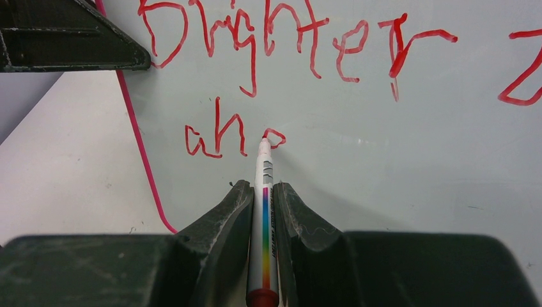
- How far from the camera would you say the point at (263,18) is? No need to be exact. Write numbers in words.
- Six inches
- Is the point at (333,46) nearer than 10 inches to the camera or not? (Y/N)
- Y
- Camera-to-point at (526,226) range? No need to be exact. Write numbers in words.
- Six inches
- If I'm looking through this camera, how far away is the point at (401,32)? No need to be exact. Write numbers in words.
- Six inches
- Q: distance between the point at (227,245) and the point at (526,226)? No need to be exact. Write numbers in words.
- Seven inches
